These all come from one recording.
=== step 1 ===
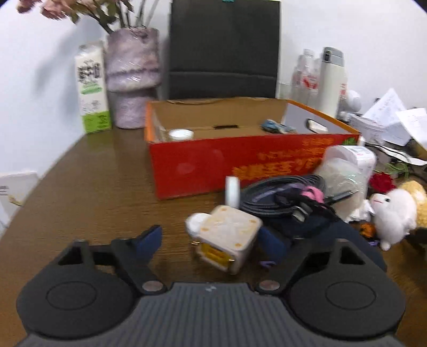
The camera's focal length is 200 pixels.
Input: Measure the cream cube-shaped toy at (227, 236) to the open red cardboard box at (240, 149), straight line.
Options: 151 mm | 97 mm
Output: 97 mm
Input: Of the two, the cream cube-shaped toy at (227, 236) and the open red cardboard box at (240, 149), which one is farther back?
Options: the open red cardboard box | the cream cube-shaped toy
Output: the open red cardboard box
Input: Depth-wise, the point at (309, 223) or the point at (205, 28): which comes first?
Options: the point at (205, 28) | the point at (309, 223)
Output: the point at (309, 223)
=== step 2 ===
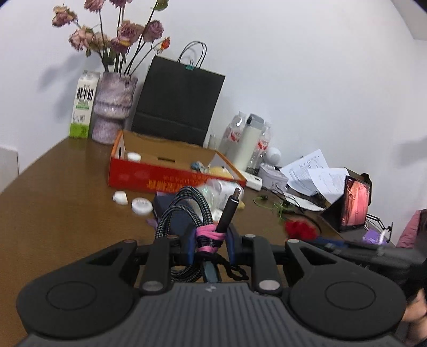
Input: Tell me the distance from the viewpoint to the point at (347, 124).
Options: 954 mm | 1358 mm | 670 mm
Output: 954 mm
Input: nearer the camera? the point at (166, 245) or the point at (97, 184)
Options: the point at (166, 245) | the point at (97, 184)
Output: the point at (166, 245)
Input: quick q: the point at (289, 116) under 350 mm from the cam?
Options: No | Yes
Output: No
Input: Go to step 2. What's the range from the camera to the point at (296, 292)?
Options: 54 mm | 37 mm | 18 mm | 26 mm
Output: 54 mm
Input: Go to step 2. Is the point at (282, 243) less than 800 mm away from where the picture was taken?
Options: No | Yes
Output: Yes
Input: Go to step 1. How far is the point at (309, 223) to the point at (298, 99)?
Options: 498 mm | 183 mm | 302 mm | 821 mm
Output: 498 mm
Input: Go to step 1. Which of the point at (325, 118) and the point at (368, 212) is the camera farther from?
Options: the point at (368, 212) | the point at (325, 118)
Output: the point at (325, 118)
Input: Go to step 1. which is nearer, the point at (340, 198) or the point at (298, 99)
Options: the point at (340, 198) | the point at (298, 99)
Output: the point at (340, 198)
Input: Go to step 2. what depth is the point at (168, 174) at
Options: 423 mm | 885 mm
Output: 423 mm
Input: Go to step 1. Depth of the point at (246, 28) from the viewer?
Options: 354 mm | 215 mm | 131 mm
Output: 354 mm
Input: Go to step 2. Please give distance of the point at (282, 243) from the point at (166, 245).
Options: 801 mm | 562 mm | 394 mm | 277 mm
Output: 394 mm
